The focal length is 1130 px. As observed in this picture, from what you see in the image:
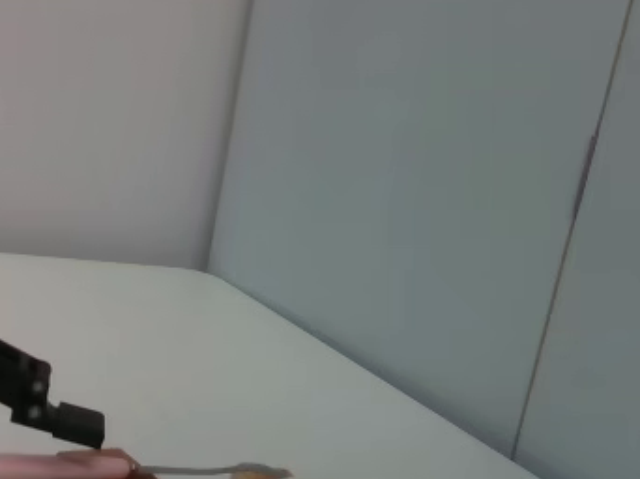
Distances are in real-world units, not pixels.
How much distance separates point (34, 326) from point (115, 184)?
23.8cm

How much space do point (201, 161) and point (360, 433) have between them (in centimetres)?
39.0

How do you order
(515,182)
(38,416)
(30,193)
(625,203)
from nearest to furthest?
1. (38,416)
2. (625,203)
3. (515,182)
4. (30,193)

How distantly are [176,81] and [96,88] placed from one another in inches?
2.67

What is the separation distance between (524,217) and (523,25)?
120mm

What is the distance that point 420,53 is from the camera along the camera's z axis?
78.8cm

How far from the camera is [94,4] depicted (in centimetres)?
90.9

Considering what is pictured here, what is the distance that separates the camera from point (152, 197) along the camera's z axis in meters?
0.976

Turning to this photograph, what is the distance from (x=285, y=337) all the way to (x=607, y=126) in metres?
0.315

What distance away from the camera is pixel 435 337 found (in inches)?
29.85

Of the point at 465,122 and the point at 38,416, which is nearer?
the point at 38,416

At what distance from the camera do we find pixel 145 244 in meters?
0.984

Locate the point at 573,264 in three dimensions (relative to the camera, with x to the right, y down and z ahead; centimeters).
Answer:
(14.9, 1.4, 65.7)

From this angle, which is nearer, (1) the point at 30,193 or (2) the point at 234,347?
(2) the point at 234,347

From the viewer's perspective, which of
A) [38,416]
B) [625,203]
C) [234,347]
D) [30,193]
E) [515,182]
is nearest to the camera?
[38,416]

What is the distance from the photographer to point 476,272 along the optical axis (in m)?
0.728

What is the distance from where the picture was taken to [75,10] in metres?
0.903

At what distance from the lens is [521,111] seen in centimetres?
70.2

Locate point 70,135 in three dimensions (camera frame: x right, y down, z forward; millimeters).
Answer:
(-194, -80, 926)

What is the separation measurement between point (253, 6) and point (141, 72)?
11.1 cm

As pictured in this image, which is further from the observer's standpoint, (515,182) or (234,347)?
(234,347)

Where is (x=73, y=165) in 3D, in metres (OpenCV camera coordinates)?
(-0.193, -0.058, 0.935)

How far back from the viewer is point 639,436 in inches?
23.94
